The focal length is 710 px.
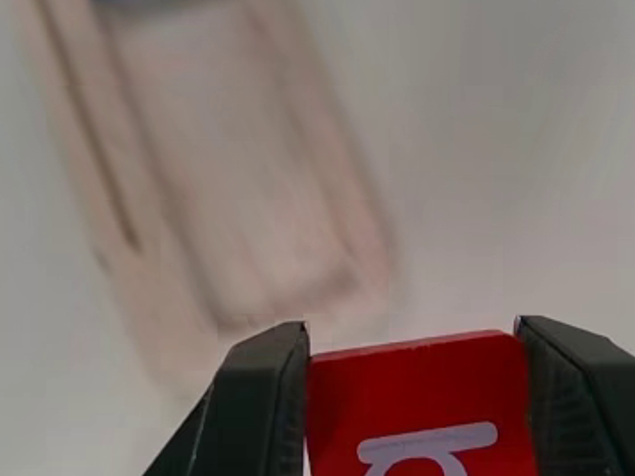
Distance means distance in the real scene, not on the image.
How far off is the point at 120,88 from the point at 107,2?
2.2 centimetres

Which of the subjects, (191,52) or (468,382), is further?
(191,52)

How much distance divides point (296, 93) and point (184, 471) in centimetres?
12.6

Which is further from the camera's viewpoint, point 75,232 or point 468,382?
point 75,232

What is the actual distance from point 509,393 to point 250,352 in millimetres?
38

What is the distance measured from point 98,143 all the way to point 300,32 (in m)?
0.056

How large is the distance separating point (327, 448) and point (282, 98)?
0.102 m

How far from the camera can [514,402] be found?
9.7 cm

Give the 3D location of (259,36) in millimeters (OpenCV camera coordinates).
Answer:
(-14, -50, 180)

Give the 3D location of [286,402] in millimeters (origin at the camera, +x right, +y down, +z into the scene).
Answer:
(-3, 18, 76)

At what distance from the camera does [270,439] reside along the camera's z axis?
0.068 meters

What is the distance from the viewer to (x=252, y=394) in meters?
0.074

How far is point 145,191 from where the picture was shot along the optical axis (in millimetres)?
173

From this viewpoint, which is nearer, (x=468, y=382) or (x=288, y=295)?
(x=468, y=382)

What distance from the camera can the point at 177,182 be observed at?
0.570 feet

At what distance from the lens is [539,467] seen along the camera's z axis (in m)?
0.093

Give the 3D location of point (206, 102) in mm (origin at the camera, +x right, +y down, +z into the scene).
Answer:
(-27, -33, 177)

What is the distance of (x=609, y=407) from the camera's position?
6.7 centimetres

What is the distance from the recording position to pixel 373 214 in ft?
0.564

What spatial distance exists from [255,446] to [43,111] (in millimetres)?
133

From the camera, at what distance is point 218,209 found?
173 millimetres
